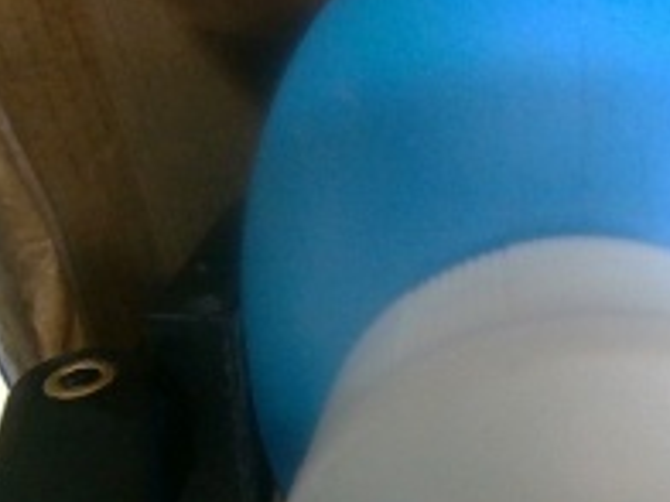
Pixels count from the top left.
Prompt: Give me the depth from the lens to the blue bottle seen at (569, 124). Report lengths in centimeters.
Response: Roughly 7.2 cm

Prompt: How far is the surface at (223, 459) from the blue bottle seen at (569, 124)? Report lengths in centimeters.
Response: Roughly 5.8 cm

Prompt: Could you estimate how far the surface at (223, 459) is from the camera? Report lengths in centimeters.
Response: Roughly 9.5 cm

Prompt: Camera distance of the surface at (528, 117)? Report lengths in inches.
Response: Roughly 2.9 in

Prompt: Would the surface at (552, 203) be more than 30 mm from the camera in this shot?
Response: Yep

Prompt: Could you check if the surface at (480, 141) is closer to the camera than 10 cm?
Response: Yep

